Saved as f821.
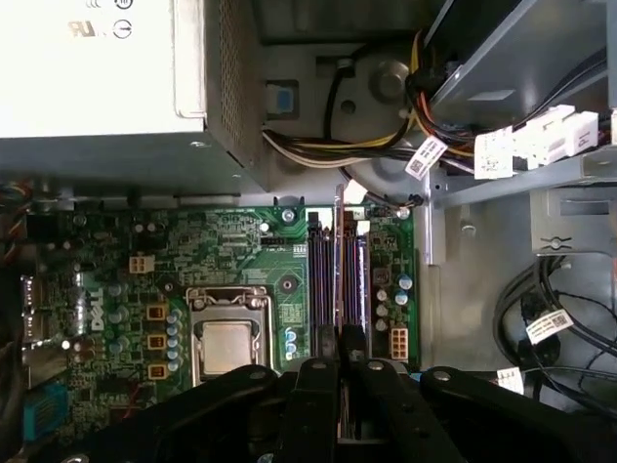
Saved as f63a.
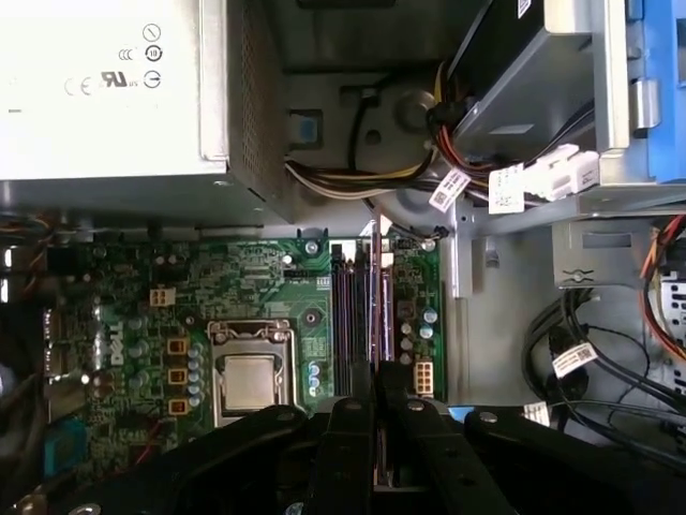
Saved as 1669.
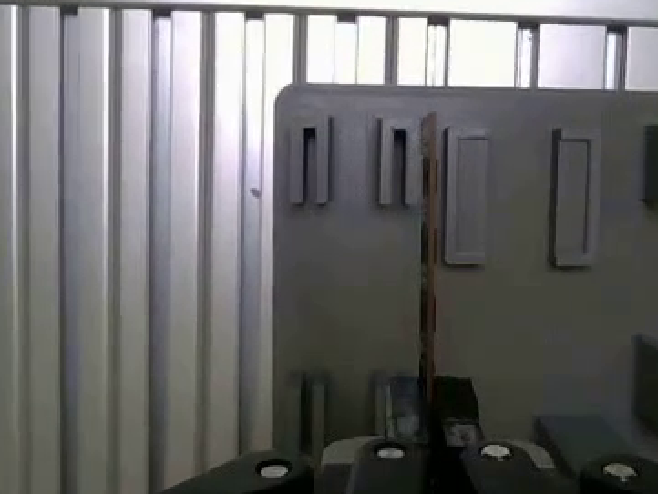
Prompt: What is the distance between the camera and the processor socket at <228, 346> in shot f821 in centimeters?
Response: Somewhere near 23.7 cm.

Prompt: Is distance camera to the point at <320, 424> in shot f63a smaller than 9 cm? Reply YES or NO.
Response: NO.

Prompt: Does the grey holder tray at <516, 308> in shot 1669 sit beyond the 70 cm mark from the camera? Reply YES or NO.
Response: NO.

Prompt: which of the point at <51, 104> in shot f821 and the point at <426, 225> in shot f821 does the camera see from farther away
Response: The point at <426, 225> in shot f821 is further.

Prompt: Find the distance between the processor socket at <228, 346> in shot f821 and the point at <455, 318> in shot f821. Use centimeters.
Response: Around 15.1 cm, point to point.

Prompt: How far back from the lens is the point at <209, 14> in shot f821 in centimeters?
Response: The point at <209, 14> in shot f821 sits about 10.5 cm away.

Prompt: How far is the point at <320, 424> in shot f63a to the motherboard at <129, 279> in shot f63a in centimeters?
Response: Just about 19.6 cm.

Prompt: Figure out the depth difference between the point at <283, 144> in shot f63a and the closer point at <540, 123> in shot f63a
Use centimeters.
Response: About 5.0 cm.

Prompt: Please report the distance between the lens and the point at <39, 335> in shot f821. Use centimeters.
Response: Depth: 24.0 cm.

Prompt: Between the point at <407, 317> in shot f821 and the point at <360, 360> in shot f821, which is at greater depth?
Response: I think the point at <407, 317> in shot f821.

